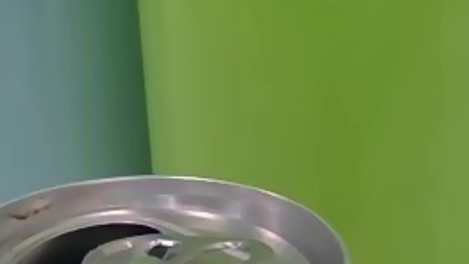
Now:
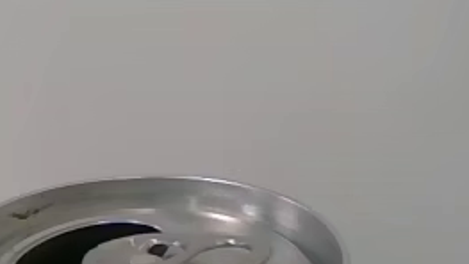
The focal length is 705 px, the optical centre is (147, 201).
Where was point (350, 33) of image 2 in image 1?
out of view
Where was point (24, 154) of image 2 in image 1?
out of view
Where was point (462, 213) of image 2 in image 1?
out of view
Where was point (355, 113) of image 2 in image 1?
out of view
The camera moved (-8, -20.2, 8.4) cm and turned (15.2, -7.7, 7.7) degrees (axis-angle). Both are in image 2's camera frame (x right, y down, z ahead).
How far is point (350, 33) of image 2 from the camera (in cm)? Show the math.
Match in image 1: out of view, so can't triangulate
Estimated depth ≈ 25.6 cm
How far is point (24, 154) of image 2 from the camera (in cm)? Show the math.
Match in image 1: out of view, so can't triangulate
Estimated depth ≈ 40.1 cm
